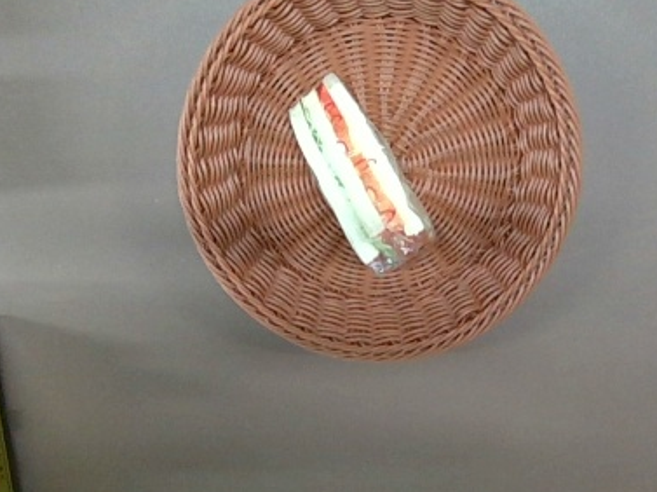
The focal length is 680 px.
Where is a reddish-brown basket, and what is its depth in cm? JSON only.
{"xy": [514, 46], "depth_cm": 47.1}
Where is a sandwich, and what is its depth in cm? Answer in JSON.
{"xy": [356, 171], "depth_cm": 45.1}
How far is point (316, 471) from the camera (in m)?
0.631
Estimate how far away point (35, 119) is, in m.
0.530
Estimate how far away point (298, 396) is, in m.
0.607
